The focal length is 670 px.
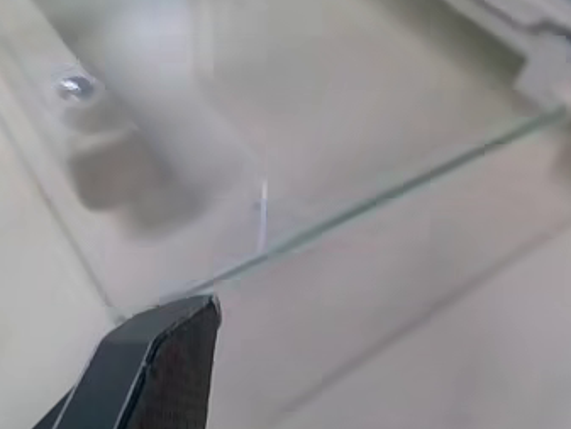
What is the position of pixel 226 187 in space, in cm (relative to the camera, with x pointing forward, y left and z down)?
(21.2, 1.8, -0.8)

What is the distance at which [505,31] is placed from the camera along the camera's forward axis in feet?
0.66

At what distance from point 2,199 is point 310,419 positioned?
0.12 m

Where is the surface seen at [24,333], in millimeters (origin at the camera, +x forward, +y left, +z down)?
(175, 68, 31)

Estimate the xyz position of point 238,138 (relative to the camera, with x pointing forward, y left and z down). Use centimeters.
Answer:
(22.9, 1.6, -2.5)

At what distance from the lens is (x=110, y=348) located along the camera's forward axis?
0.08 m

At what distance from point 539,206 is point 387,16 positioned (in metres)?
0.11

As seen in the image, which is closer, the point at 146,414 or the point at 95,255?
the point at 146,414

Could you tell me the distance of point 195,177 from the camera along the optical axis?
0.22m

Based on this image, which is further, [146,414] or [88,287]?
[88,287]

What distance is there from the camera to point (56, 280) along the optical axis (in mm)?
187

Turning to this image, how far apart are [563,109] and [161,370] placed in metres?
0.15

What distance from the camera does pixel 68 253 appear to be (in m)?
0.19

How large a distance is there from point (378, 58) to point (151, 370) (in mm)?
205

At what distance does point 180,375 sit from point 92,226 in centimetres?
13.0

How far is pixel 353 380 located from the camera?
0.525ft

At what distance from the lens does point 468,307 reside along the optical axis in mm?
174

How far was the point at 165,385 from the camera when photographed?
0.07 m

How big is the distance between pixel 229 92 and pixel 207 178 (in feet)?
0.15

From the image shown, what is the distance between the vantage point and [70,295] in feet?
0.60
